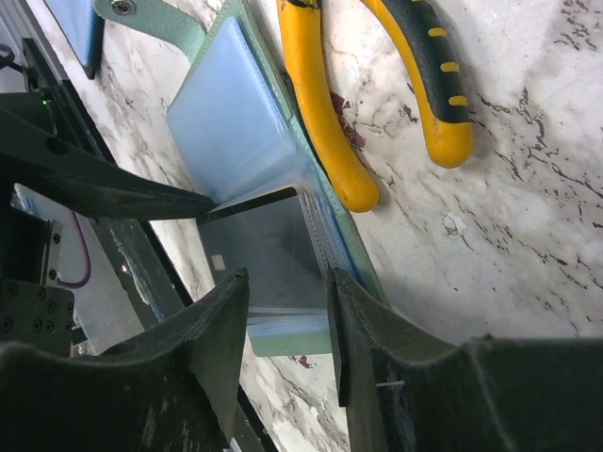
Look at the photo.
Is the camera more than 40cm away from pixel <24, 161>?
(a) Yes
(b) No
b
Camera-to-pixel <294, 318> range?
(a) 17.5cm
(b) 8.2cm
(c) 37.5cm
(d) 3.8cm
a
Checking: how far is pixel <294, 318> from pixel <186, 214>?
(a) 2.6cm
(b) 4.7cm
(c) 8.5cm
c
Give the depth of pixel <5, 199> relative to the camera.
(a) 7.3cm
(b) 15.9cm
b
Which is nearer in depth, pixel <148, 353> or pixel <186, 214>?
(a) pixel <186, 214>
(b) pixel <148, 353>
b
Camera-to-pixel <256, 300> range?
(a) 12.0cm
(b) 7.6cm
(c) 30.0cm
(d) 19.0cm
d
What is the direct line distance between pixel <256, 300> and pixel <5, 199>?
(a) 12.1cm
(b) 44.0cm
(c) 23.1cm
a
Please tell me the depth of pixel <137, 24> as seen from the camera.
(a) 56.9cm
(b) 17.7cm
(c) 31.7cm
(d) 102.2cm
b
